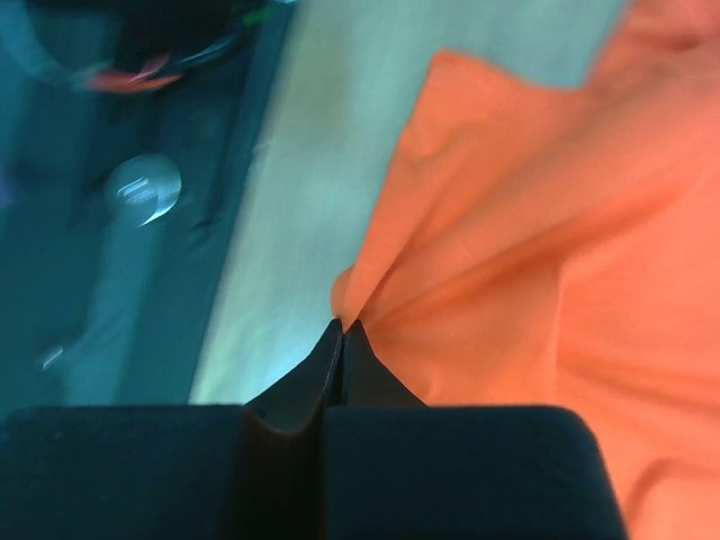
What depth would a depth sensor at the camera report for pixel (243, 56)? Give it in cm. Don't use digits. nineteen centimetres
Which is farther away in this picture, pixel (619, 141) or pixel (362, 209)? pixel (362, 209)
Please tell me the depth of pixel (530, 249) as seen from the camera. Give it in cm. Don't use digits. seventeen centimetres
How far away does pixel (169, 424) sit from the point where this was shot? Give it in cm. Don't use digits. three centimetres
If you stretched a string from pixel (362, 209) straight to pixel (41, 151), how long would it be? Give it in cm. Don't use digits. sixteen centimetres
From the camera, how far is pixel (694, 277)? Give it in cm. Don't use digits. seventeen centimetres
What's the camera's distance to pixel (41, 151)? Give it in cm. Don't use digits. twenty-one centimetres
